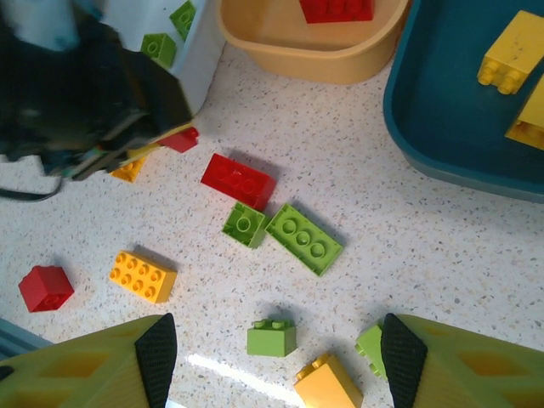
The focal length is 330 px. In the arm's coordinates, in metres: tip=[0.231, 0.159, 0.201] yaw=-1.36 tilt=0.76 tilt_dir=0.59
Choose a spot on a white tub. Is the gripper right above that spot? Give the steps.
White tub: pixel (201, 53)
Spot straight below the gripper: (356, 301)
Gap right in the picture ≈ -0.127 m
Gap up in the picture ≈ 0.231 m
Picture right, in the arm's axes = (cos(yaw), sin(yaw)) = (cos(-1.36), sin(-1.36)) = (0.209, -0.978)
Picture up, in the arm's axes = (-sin(yaw), cos(yaw)) = (0.978, 0.209)
Move = gap right × picture right + gap up × picture up = -0.127 × (0.209, -0.978) + 0.231 × (0.978, 0.209) = (0.199, 0.172) m
New position = tip + move = (0.231, 0.159) + (0.199, 0.172) = (0.430, 0.331) m
Length of the move = √(0.199² + 0.172²) = 0.263 m
Lined up (within 0.02 m)? 0.263 ≥ 0.02, so no
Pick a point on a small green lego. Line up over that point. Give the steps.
Small green lego: pixel (272, 337)
Spot straight below the gripper: (356, 301)
Gap right in the picture ≈ -0.061 m
Gap up in the picture ≈ -0.027 m
Picture right, in the arm's axes = (cos(yaw), sin(yaw)) = (cos(-1.36), sin(-1.36)) = (0.209, -0.978)
Picture up, in the arm's axes = (-sin(yaw), cos(yaw)) = (0.978, 0.209)
Move = gap right × picture right + gap up × picture up = -0.061 × (0.209, -0.978) + (-0.027) × (0.978, 0.209) = (-0.039, 0.054) m
New position = tip + move = (0.231, 0.159) + (-0.039, 0.054) = (0.192, 0.213) m
Length of the move = √((-0.039)² + 0.054²) = 0.067 m
Already lined up (within 0.02 m)? 0.067 ≥ 0.02, so no
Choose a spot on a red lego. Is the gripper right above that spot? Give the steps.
Red lego: pixel (239, 180)
Spot straight below the gripper: (356, 301)
Gap right in the picture ≈ -0.095 m
Gap up in the picture ≈ 0.106 m
Picture right, in the arm's axes = (cos(yaw), sin(yaw)) = (cos(-1.36), sin(-1.36)) = (0.209, -0.978)
Picture up, in the arm's axes = (-sin(yaw), cos(yaw)) = (0.978, 0.209)
Move = gap right × picture right + gap up × picture up = -0.095 × (0.209, -0.978) + 0.106 × (0.978, 0.209) = (0.084, 0.115) m
New position = tip + move = (0.231, 0.159) + (0.084, 0.115) = (0.315, 0.274) m
Length of the move = √(0.084² + 0.115²) = 0.142 m
Lined up (within 0.02 m)? 0.142 ≥ 0.02, so no
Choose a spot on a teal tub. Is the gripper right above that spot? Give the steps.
Teal tub: pixel (442, 110)
Spot straight below the gripper: (356, 301)
Gap right in the picture ≈ 0.079 m
Gap up in the picture ≈ 0.151 m
Picture right, in the arm's axes = (cos(yaw), sin(yaw)) = (cos(-1.36), sin(-1.36)) = (0.209, -0.978)
Picture up, in the arm's axes = (-sin(yaw), cos(yaw)) = (0.978, 0.209)
Move = gap right × picture right + gap up × picture up = 0.079 × (0.209, -0.978) + 0.151 × (0.978, 0.209) = (0.164, -0.046) m
New position = tip + move = (0.231, 0.159) + (0.164, -0.046) = (0.395, 0.113) m
Length of the move = √(0.164² + (-0.046)²) = 0.170 m
Lined up (within 0.02 m)? 0.170 ≥ 0.02, so no
